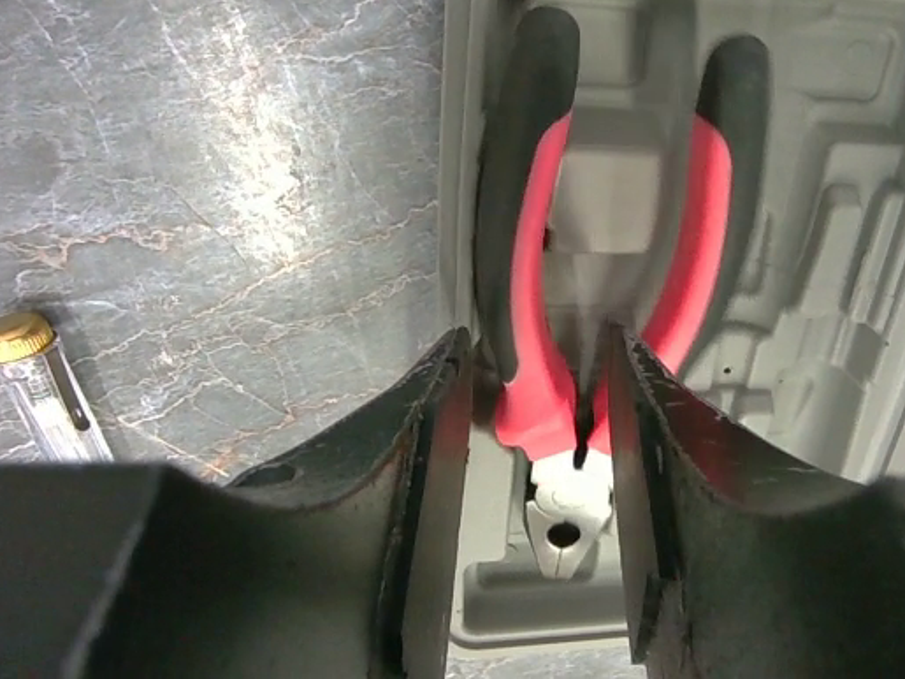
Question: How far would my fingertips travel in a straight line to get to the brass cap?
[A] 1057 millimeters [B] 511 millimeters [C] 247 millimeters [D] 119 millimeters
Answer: [D] 119 millimeters

